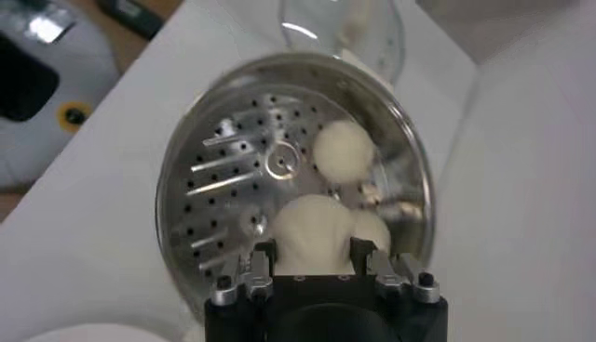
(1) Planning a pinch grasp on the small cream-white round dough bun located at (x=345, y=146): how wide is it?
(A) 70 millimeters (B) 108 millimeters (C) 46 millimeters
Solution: (A) 70 millimeters
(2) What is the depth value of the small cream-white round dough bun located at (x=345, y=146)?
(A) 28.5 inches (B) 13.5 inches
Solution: (B) 13.5 inches
